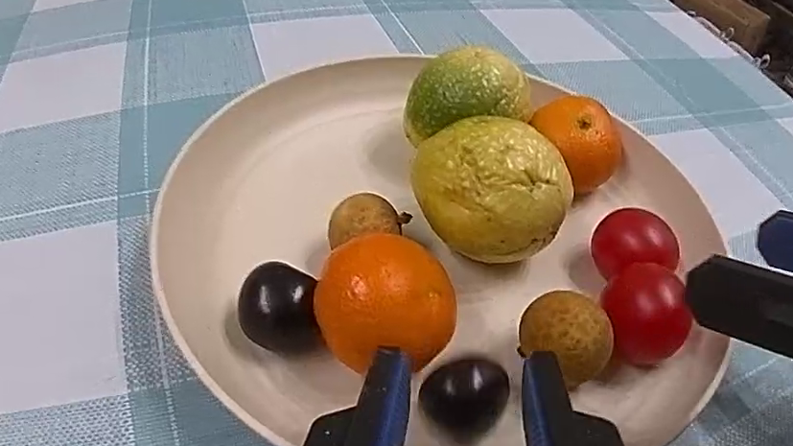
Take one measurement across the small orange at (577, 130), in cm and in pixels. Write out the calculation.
Physical span ≈ 3.8 cm
Endpoints: (557, 99), (609, 179)
Span in pixels = √((609 − 557)² + (179 − 99)²) = 95 px
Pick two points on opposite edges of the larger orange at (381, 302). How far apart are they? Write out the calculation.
Physical span ≈ 3.8 cm
Endpoints: (315, 306), (455, 298)
Span in pixels = √((455 − 315)² + (306 − 298)²) = 140 px
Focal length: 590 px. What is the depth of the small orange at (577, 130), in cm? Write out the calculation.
Distance from the camera = focal length × physical span ÷ span in pixels = 590 × 3.8 ÷ 95 = 23.6 cm
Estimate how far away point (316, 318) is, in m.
0.16
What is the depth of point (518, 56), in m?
0.34
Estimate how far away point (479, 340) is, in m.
0.18
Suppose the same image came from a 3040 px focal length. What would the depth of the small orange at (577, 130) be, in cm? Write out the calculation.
Distance from the camera = focal length × physical span ÷ span in pixels = 3040 × 3.8 ÷ 95 = 121.6 cm
